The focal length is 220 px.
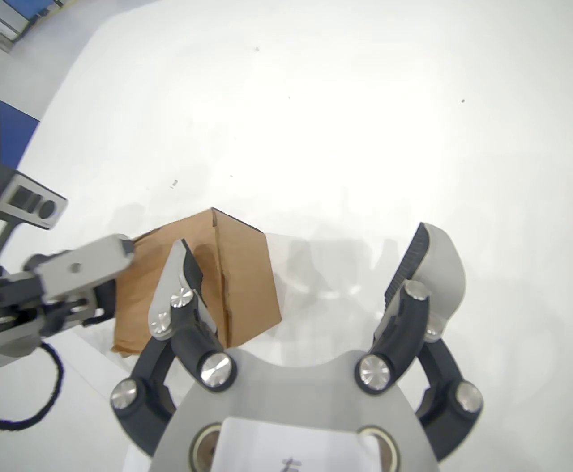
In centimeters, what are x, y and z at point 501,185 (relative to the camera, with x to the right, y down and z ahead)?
(16.4, -3.3, 16.5)

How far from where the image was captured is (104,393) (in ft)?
0.679

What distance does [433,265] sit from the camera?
76 millimetres

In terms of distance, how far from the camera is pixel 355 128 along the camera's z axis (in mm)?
210

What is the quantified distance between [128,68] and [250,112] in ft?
1.005

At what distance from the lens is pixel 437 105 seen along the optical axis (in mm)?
195

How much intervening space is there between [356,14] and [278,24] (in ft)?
0.340

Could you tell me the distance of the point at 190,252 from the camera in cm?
10.2

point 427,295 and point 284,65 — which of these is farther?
point 284,65

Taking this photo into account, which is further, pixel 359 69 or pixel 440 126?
pixel 359 69

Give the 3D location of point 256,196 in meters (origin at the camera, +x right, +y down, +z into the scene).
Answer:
(-0.037, -0.032, 0.219)

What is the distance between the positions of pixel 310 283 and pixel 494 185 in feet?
0.546

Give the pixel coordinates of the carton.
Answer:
(247, 278)

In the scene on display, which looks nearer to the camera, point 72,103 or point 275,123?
point 275,123

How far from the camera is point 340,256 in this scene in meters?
0.183

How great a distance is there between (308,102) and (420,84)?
0.110 metres

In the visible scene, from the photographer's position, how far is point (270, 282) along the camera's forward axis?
0.182 metres

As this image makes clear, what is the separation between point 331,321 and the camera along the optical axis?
172 millimetres
